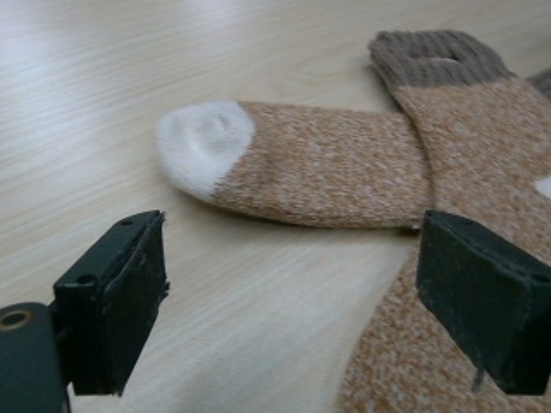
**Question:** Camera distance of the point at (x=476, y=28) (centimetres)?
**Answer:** about 34.9 cm

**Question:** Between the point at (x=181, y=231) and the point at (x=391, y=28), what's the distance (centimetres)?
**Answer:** about 27.9 cm

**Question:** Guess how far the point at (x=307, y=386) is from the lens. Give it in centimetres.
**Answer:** about 12.9 cm

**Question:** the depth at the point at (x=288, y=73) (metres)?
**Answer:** about 0.269 m

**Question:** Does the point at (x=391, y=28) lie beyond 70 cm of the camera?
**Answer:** nope

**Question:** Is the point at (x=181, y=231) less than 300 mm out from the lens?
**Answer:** yep

